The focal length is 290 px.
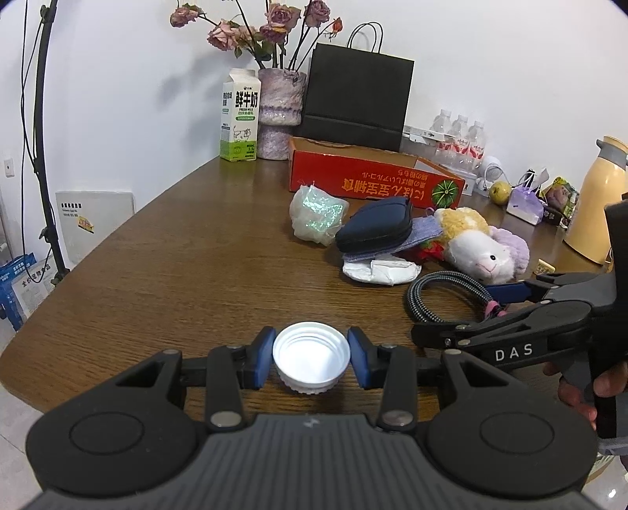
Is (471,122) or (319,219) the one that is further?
(471,122)

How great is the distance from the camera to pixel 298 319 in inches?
8.55

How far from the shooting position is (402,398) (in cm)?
6.8

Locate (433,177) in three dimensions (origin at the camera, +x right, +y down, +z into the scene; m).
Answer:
(0.221, -0.154, 0.489)

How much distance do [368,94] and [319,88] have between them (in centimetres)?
12.4

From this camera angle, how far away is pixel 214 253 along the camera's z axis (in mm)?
283

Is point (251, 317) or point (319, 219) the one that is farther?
point (319, 219)

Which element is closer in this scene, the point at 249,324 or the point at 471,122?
the point at 249,324

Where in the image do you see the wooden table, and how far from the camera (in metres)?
[176, 267], 0.254 metres

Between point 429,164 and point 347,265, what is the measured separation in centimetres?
49.9

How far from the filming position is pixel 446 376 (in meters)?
0.083

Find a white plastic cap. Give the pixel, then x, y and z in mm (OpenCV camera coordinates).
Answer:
(311, 362), at (-1, 51, 142)

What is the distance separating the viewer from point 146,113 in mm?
741

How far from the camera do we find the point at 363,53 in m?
0.595

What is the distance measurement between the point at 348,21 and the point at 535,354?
89.8 cm

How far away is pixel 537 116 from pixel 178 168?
1269 mm

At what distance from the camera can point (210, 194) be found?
441mm

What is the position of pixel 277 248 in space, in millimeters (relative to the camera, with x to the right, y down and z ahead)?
(-37, -14, 308)

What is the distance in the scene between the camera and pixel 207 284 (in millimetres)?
237
